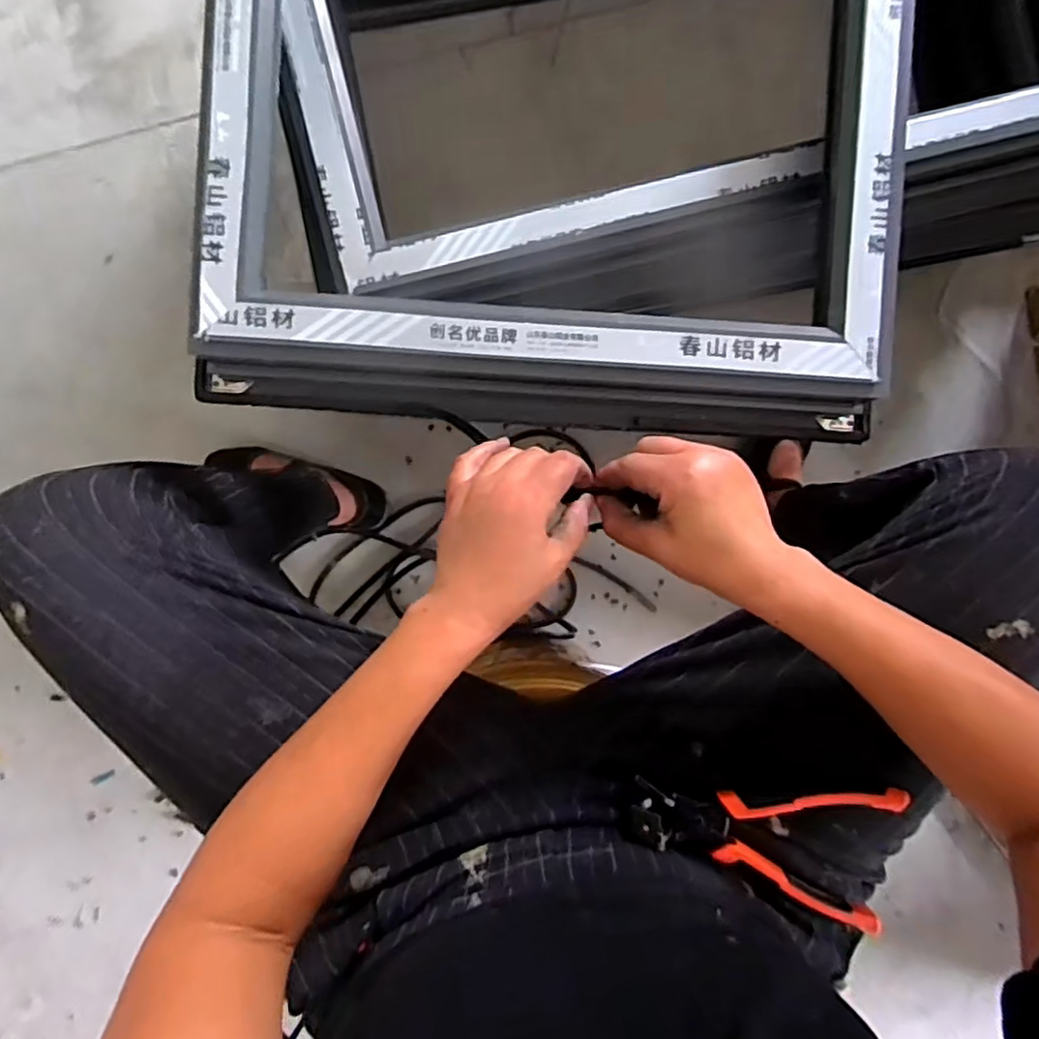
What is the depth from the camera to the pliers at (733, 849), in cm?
42.8
